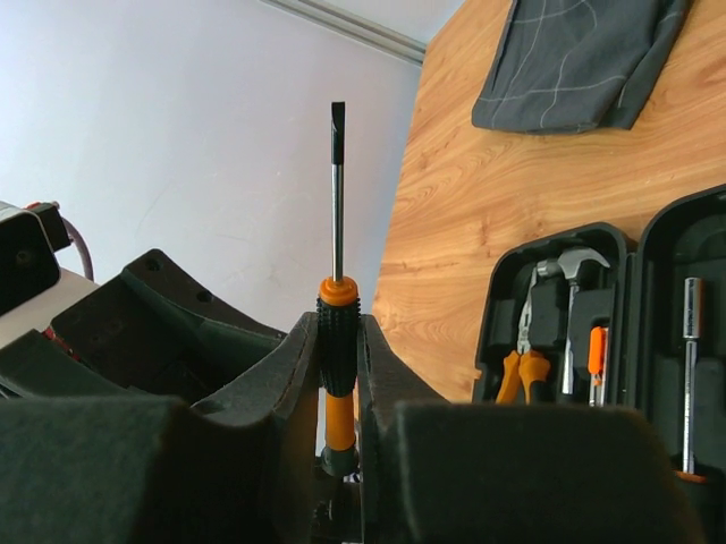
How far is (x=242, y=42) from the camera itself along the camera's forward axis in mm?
800

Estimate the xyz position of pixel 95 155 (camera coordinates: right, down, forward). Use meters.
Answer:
(-0.434, -0.186, 0.718)

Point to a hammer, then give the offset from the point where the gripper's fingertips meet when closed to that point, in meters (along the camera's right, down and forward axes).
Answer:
(573,272), offset (0.162, -0.017, 0.170)

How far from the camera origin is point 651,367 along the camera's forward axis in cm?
24.3

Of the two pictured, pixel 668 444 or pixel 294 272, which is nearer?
pixel 668 444

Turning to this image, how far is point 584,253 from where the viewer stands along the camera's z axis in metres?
0.31

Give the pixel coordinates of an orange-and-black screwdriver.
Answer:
(337,193)

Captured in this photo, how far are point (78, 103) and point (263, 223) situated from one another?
354 millimetres

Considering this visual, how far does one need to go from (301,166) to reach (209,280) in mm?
266

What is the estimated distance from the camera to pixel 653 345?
0.805 feet

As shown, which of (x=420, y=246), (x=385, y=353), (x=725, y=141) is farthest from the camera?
(x=420, y=246)

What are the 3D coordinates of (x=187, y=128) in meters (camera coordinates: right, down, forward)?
(-0.299, -0.244, 0.764)

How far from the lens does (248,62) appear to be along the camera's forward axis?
80.2cm

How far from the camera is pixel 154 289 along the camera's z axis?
0.21 metres

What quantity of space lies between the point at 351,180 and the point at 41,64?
1.772 feet

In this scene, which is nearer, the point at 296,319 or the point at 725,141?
the point at 725,141

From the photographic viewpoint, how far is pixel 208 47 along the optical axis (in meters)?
0.78

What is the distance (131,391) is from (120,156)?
66.1 centimetres

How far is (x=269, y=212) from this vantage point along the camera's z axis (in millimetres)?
796
